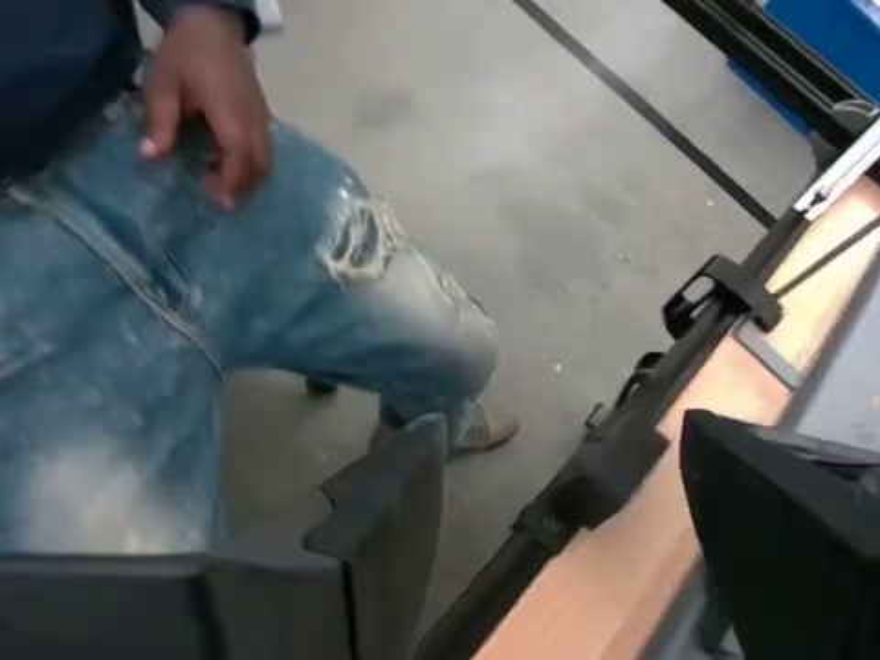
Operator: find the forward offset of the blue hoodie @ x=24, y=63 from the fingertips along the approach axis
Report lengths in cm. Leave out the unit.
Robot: 23.9
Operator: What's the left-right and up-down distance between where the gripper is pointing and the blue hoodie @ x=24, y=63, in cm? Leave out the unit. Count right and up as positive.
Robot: [-25.9, 8.0]
